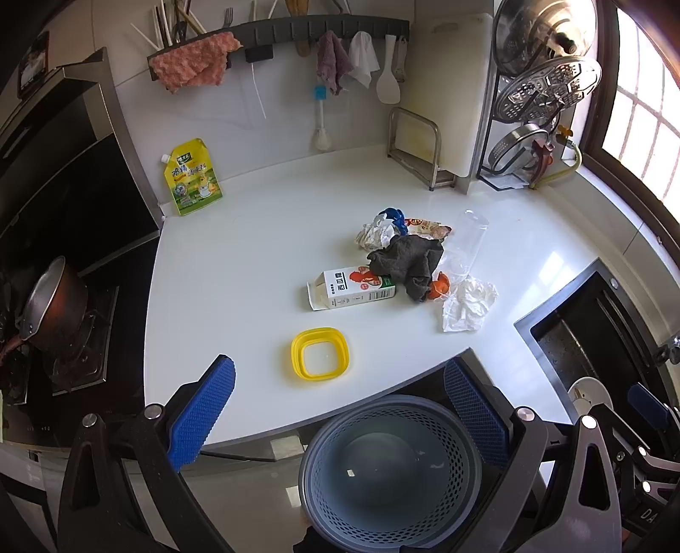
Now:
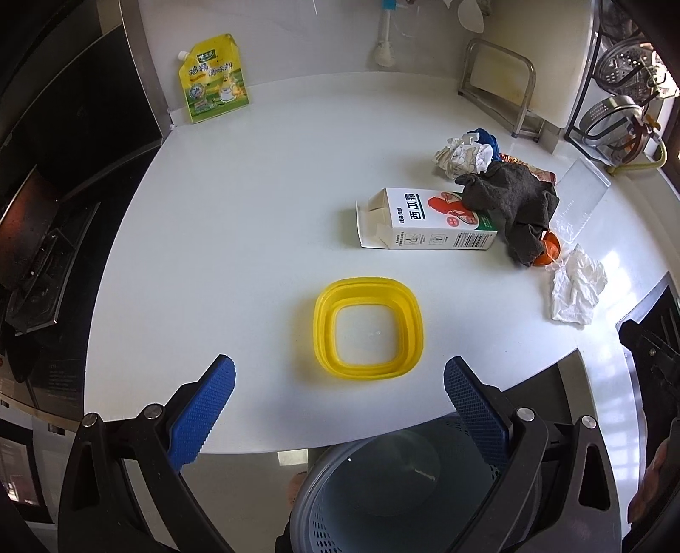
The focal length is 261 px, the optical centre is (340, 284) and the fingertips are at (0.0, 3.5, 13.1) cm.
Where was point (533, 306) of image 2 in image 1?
[428, 325]
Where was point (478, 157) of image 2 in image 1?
[383, 235]
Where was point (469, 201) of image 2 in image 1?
[374, 271]
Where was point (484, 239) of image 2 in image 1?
[387, 292]
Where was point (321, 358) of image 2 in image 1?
[299, 374]
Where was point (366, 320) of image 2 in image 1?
[321, 351]
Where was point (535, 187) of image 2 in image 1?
[424, 247]
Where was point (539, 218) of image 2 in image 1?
[421, 272]
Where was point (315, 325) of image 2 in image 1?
[292, 357]
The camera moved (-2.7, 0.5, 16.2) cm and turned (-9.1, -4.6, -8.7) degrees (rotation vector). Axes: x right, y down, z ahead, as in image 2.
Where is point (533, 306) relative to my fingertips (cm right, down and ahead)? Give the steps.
In image 1: (428, 325)
Lens distortion: too large to triangulate
Depth by eye ≈ 18.8 cm
Right of the camera ≈ 17.5 cm
Down from the camera ≈ 2.0 cm
From the fingertips = (right, down, depth) - fingertips = (17.5, 2.0, 18.8) - (0.0, 3.5, 13.1) = (17.5, -1.5, 5.7) cm
Would closing now pinch that exact spot? no
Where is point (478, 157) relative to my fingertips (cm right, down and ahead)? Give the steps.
In image 1: (383, 235)
Lens distortion: too large to triangulate
Depth by eye ≈ 21.4 cm
Right of the camera ≈ 14.0 cm
Down from the camera ≈ -12.9 cm
From the fingertips = (right, down, depth) - fingertips = (14.0, -12.9, 21.4) - (0.0, 3.5, 13.1) = (14.0, -16.4, 8.3) cm
Would closing now pinch that exact spot? no
